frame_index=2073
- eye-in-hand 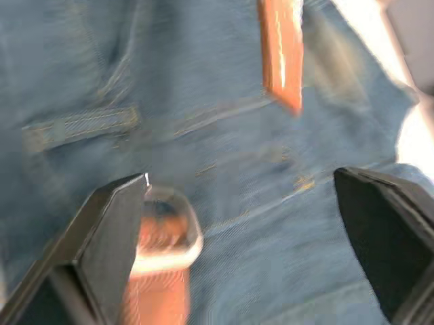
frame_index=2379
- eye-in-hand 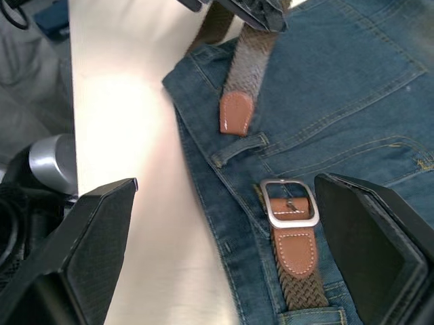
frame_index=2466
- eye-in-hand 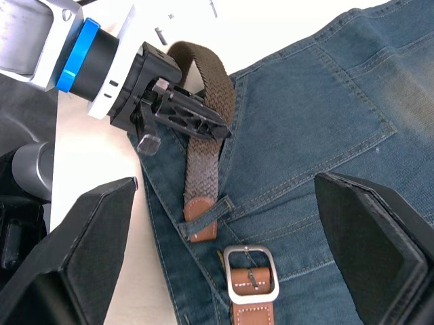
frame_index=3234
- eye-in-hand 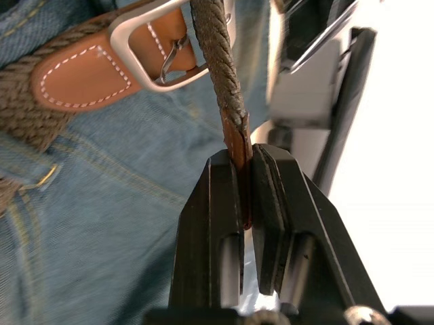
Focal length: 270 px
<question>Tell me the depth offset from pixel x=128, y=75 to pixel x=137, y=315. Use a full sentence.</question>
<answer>From the camera, pixel x=137, y=315 is more distant than pixel x=128, y=75 by 10.9 cm.</answer>
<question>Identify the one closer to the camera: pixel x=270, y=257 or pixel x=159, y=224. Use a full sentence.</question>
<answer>Looking at pixel x=270, y=257 and pixel x=159, y=224, what sits nearer the lens is pixel x=270, y=257.</answer>
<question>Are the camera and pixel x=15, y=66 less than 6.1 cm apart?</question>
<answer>no</answer>
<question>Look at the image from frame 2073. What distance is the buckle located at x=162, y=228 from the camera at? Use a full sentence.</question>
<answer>The buckle located at x=162, y=228 is at a depth of 13.4 cm.</answer>
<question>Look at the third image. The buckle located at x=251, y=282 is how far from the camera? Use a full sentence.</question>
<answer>By my estimate, the buckle located at x=251, y=282 is 21.1 cm from the camera.</answer>
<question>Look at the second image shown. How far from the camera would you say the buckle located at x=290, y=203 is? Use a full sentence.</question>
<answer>Measured from the camera, the buckle located at x=290, y=203 is 21.3 cm away.</answer>
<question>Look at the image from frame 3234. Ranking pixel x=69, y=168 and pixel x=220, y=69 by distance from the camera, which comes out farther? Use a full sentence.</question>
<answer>Of pixel x=69, y=168 and pixel x=220, y=69, the more distant from the viewpoint is pixel x=69, y=168.</answer>
